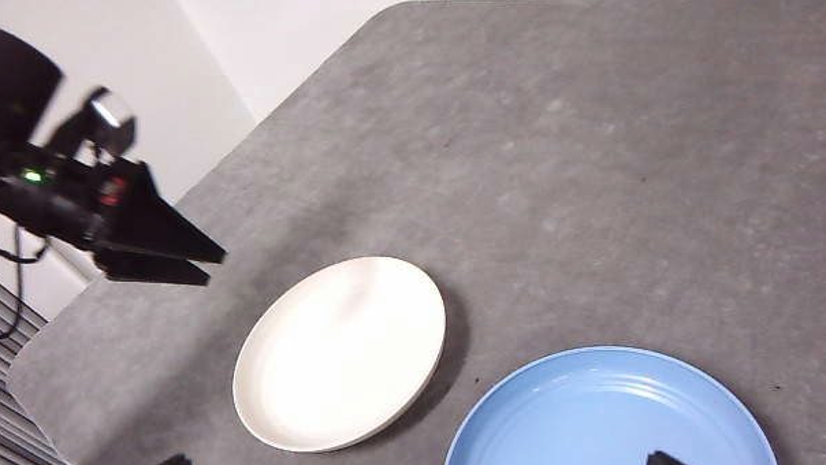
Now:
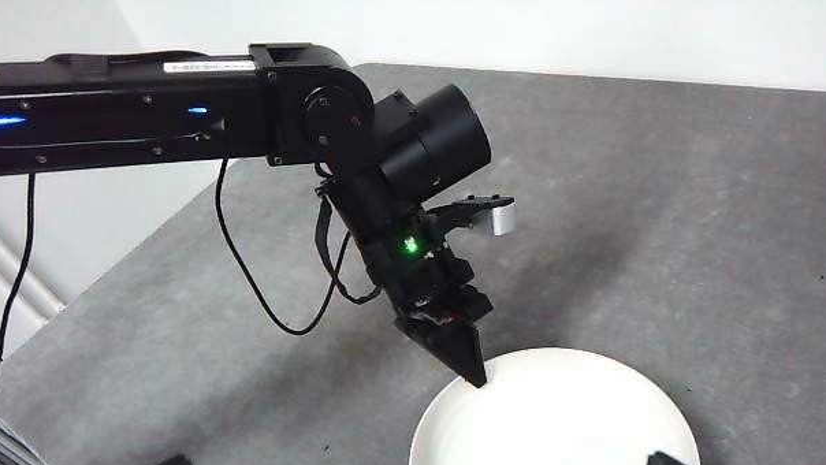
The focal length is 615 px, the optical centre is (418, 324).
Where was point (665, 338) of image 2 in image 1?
[749, 320]
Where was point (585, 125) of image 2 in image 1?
[654, 55]
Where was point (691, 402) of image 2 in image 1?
[782, 404]
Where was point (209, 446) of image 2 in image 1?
[218, 441]
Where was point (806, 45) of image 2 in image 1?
out of view
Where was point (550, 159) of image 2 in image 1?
[609, 99]
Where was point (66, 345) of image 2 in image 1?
[86, 326]
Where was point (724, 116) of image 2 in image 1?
out of view
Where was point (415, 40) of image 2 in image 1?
out of view
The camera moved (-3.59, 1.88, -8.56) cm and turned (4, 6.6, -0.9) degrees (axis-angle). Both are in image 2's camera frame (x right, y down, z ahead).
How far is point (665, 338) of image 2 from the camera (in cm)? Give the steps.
In image 1: (749, 320)
Lens distortion: small
Without the rotation = (749, 320) rotated by (-4, -6.6, 0.9) degrees = (663, 367)
Disparity in y = 367 − 338 = 29 px
Pixels from centre = 367 − 324 = 43 px
Depth = (focal length × move down − pixels from centre × move ahead) ÷ disparity = (615 × 1.88 − 43 × (-8.56)) ÷ 29 = (1156.2 − (-368.08)) ÷ 29 = 1524.28 ÷ 29 = 52.6 cm
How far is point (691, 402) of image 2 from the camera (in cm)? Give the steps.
In image 1: (782, 404)
Lens distortion: small
Without the rotation = (782, 404) rotated by (-4, -6.6, 0.9) degrees = (694, 447)
Disparity in y = 447 − 402 = 45 px
Pixels from centre = 447 − 324 = 123 px
Depth = (focal length × move down − pixels from centre × move ahead) ÷ disparity = (615 × 1.88 − 123 × (-8.56)) ÷ 45 = (1156.2 − (-1052.88)) ÷ 45 = 2209.08 ÷ 45 = 49.1 cm
